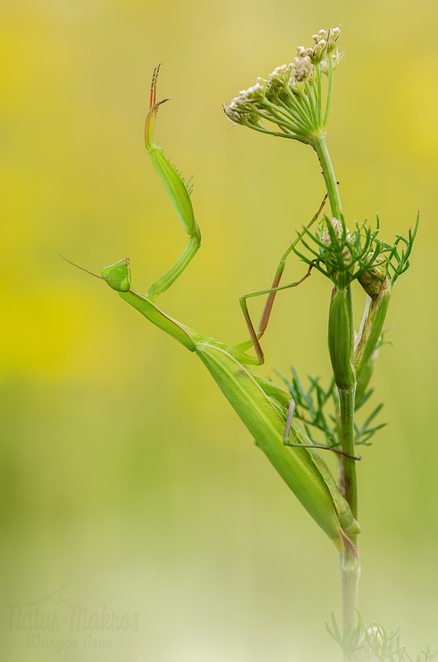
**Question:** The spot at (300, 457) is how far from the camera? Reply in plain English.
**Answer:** Close to 8.8 centimeters.

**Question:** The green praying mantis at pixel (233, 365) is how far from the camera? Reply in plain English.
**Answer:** Close to 10.0 centimeters.

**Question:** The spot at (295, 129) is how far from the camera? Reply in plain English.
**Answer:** Close to 6.6 centimeters.

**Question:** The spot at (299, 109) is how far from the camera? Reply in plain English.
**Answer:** Close to 6.5 centimeters.

